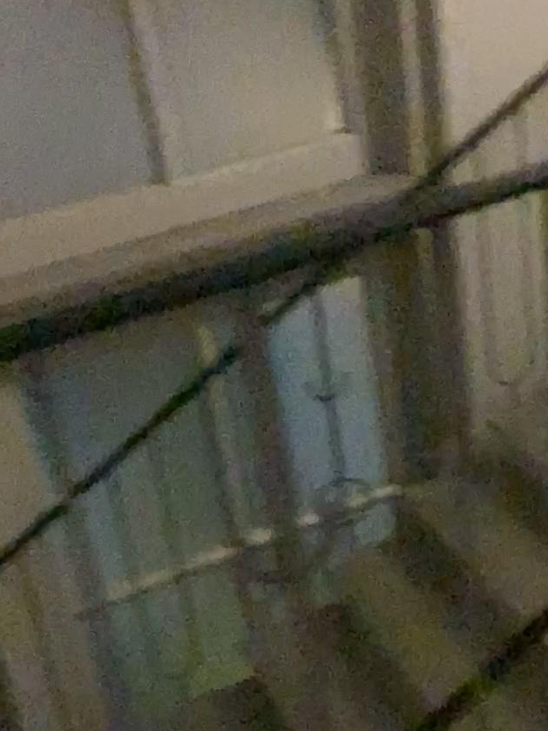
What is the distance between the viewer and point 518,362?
455cm

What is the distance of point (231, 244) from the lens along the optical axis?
13.5 feet

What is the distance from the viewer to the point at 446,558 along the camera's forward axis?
4094 millimetres

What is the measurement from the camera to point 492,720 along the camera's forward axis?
8.66 ft

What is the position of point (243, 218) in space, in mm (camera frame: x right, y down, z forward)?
(-90, -448, 4341)

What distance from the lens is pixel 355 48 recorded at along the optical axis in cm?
429

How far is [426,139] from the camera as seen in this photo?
4309 mm

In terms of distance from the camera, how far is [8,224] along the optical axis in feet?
13.4

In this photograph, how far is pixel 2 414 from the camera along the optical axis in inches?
167

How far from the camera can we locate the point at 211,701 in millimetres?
4220
